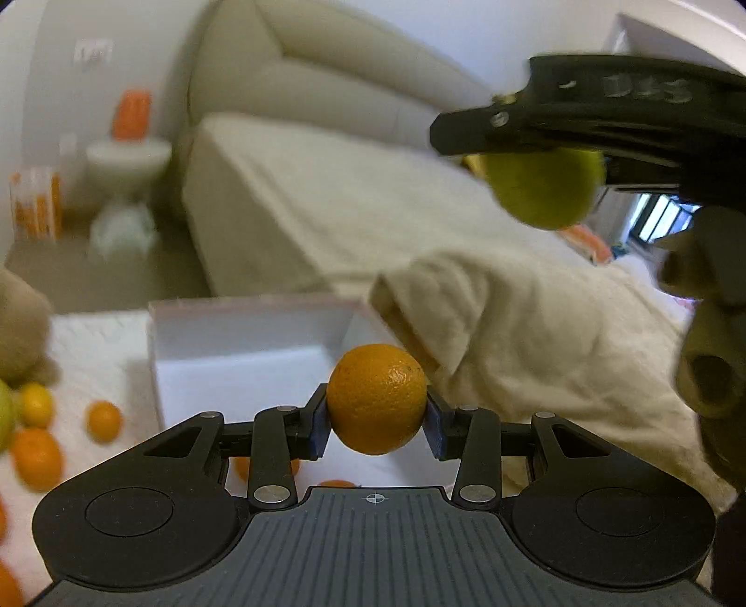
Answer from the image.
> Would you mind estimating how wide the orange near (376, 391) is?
Best guess: 3.7 centimetres.
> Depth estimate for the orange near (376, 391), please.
About 11.9 centimetres from the camera.
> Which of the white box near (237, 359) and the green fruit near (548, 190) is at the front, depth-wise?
That would be the green fruit.
